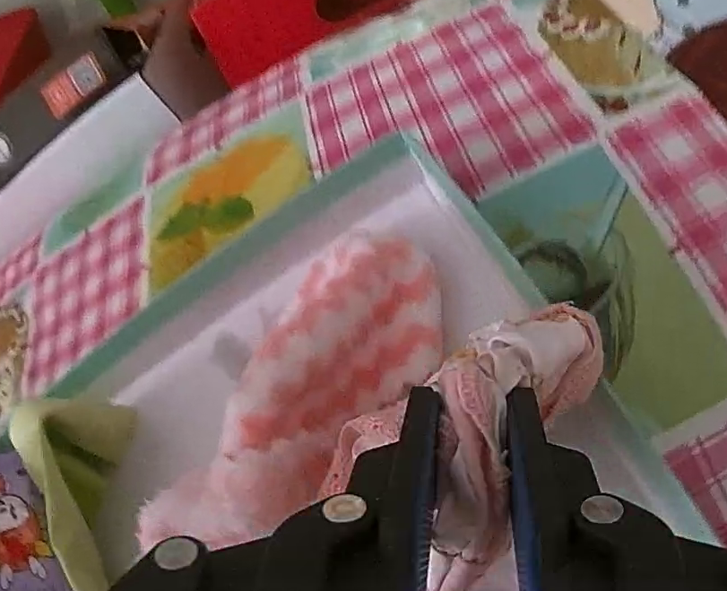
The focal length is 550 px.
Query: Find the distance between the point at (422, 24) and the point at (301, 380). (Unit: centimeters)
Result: Close to 22.9 cm.
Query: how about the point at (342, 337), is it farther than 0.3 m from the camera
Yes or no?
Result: no
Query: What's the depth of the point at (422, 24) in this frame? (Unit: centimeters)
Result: About 28.8 cm from the camera.
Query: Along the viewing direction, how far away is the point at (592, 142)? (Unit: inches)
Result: Around 7.9 in.
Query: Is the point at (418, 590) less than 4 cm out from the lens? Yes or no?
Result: no
